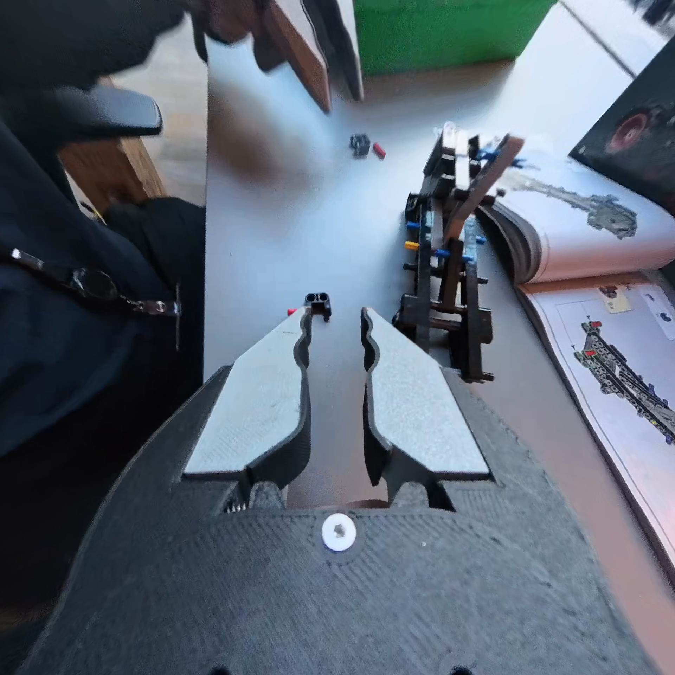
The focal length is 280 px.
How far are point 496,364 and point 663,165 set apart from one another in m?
0.233

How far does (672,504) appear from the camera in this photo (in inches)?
6.40

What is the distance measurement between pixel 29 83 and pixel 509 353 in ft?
1.633

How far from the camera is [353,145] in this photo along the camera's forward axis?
25.7 centimetres

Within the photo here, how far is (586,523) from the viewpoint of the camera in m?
0.154

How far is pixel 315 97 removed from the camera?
0.208m

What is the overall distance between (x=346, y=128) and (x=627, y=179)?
0.857ft

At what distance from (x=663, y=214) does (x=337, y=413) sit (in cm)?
29.4

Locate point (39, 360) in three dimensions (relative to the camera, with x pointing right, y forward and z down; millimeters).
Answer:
(-205, 195, 16)

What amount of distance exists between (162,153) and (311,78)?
1.459 metres

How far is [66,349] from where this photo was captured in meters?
0.209

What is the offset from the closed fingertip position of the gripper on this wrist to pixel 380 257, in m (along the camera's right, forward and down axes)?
(0.033, 0.059, -0.046)

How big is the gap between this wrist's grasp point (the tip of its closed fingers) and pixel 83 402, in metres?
0.212

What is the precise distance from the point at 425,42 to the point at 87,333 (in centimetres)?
43.8

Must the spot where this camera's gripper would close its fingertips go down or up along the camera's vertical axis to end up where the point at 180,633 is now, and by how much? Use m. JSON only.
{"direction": "down", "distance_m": 0.055}

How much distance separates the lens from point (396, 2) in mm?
259

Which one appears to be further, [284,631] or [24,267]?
[24,267]

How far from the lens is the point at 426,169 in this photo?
0.202m

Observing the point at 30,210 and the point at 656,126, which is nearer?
the point at 30,210

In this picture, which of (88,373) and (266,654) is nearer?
(266,654)

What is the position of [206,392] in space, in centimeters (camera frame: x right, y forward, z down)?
(-3.9, 8.4, 1.6)

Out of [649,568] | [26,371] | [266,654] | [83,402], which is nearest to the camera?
[266,654]

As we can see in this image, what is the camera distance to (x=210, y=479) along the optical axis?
0.062 metres

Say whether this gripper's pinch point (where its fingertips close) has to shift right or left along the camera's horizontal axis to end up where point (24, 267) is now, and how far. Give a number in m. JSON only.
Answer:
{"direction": "left", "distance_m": 0.216}

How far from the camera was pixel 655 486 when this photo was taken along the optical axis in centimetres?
16.6

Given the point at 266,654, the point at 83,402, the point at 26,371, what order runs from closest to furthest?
the point at 266,654 < the point at 26,371 < the point at 83,402

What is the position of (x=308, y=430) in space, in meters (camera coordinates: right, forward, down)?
(-0.008, 0.077, 0.025)
